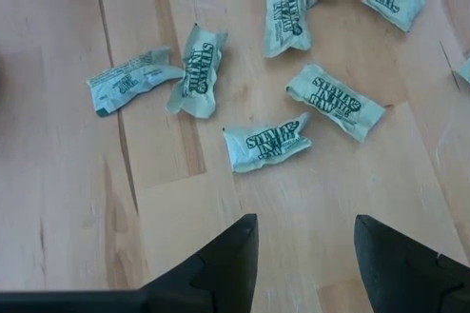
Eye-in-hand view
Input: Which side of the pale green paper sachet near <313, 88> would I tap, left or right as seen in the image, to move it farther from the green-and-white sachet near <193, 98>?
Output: left
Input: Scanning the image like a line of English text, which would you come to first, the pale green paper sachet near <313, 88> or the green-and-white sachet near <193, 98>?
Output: the green-and-white sachet
